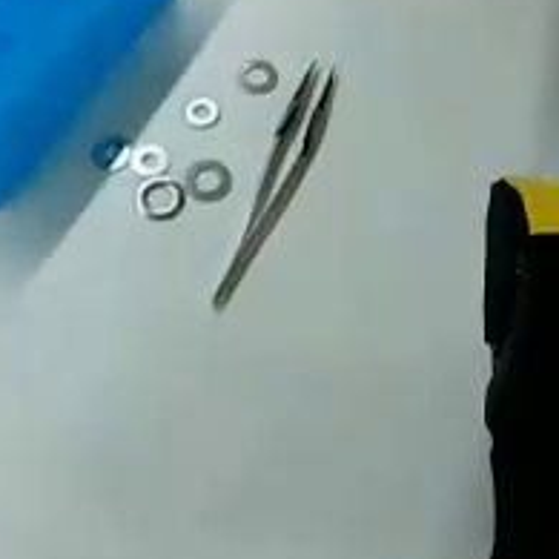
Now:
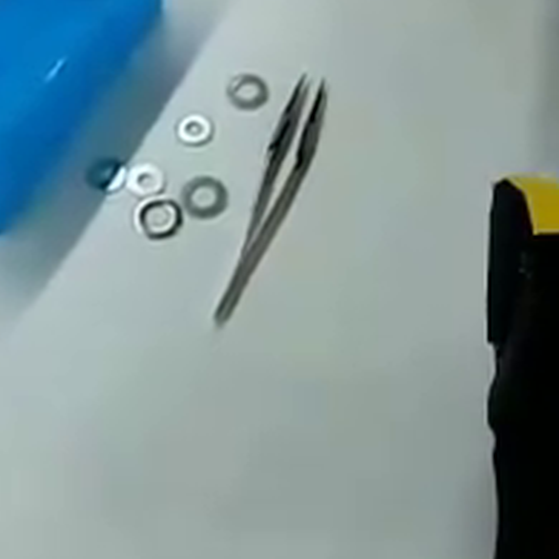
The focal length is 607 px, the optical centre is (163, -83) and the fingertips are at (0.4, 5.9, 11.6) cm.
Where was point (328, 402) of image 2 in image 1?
[326, 395]
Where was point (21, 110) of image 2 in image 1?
[29, 85]
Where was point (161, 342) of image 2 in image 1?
[163, 327]
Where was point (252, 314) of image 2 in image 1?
[252, 300]
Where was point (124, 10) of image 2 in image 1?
out of view
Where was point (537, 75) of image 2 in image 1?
[545, 73]
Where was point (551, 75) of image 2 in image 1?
out of view
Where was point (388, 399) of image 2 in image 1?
[388, 394]
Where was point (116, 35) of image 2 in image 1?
[126, 15]
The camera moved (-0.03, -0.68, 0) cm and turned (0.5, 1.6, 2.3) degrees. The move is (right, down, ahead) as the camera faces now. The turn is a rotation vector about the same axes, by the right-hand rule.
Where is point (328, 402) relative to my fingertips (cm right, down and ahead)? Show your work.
Same point in image 1: (326, 395)
Lens distortion: too large to triangulate
Estimated depth: about 15.5 cm
Right of the camera: about 5.7 cm
Down from the camera: about 16.9 cm
From the fingertips = (right, down, depth) - fingertips = (5.7, 16.9, 15.5) - (0.4, 5.9, 11.6) = (5.3, 11.0, 3.9) cm
Between the fingers? no
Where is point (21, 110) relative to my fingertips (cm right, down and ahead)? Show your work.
Same point in image 1: (29, 85)
Lens distortion: too large to triangulate
Estimated depth: about 20.9 cm
Right of the camera: about -5.2 cm
Down from the camera: about 7.0 cm
From the fingertips = (right, down, depth) - fingertips = (-5.2, 7.0, 20.9) - (0.4, 5.9, 11.6) = (-5.6, 1.1, 9.3) cm
Between the fingers? no
